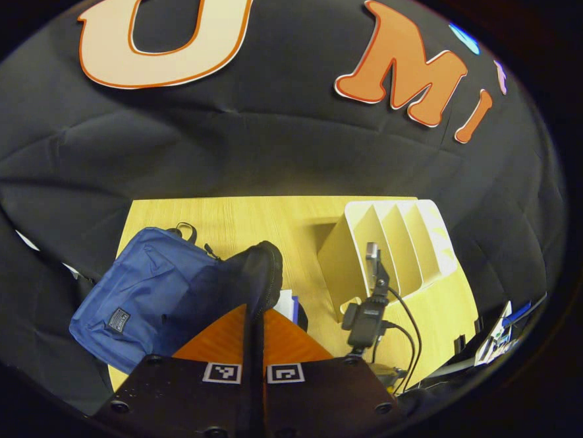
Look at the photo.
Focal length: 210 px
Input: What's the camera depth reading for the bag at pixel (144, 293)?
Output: approximately 27.9 cm
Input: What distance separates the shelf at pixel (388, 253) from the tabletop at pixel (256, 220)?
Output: approximately 36.3 cm
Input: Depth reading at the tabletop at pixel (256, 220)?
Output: approximately 58.5 cm
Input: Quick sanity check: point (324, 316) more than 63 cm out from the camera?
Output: no
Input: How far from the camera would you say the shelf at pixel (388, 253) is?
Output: approximately 42.9 cm
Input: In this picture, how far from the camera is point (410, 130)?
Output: approximately 46.2 cm
